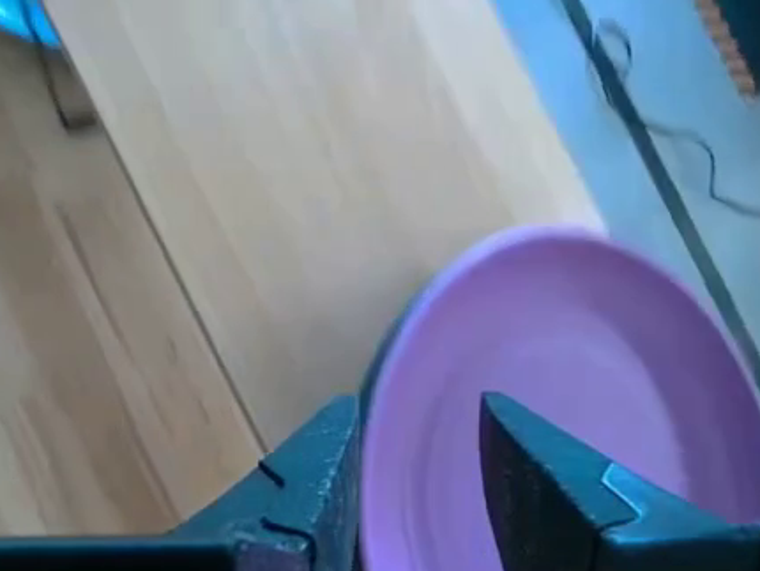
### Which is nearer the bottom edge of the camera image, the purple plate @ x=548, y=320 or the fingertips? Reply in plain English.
The fingertips are nearer the bottom of the camera image than the purple plate @ x=548, y=320.

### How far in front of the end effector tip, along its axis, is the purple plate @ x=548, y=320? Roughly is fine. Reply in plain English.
The approach-axis offset between the TCP and the purple plate @ x=548, y=320 is 13 centimeters.

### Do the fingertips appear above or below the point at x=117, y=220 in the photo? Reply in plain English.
In the photo, the fingertips are below the point at x=117, y=220.

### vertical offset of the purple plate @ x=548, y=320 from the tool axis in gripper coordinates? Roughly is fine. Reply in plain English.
For the arm to point straight at the purple plate @ x=548, y=320, its up/down shift in the tool frame is 3 centimeters down.

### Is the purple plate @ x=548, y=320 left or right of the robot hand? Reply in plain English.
With the gripper as reference, the purple plate @ x=548, y=320 sits to the right.

